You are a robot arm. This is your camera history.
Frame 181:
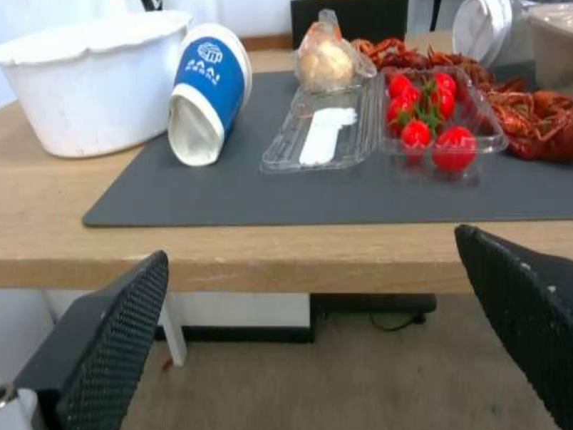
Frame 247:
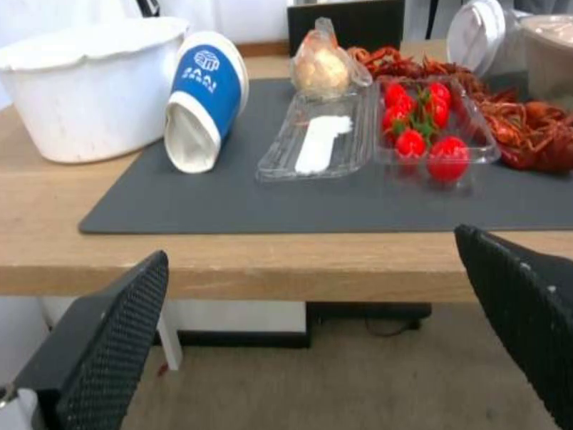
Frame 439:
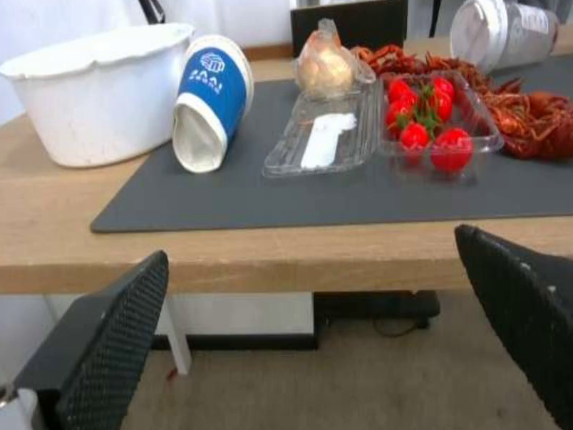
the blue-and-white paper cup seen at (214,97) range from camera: 36 cm.
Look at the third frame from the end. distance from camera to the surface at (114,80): 37 cm.
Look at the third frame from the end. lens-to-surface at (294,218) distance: 28 cm.
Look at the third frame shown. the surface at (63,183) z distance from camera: 41 cm.
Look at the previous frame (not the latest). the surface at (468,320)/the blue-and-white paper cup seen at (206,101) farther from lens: The surface at (468,320).
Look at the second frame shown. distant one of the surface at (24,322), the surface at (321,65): The surface at (24,322).
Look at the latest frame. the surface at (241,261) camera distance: 26 cm.
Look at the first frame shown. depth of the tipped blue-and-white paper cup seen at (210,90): 35 cm.
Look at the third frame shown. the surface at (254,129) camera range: 45 cm.
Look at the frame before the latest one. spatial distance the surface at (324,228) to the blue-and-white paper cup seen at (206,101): 16 cm.
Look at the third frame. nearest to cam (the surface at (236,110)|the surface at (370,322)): The surface at (236,110).
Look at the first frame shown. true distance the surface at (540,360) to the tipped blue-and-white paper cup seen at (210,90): 32 cm.
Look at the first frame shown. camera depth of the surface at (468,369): 104 cm.
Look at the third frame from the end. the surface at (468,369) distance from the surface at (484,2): 86 cm.
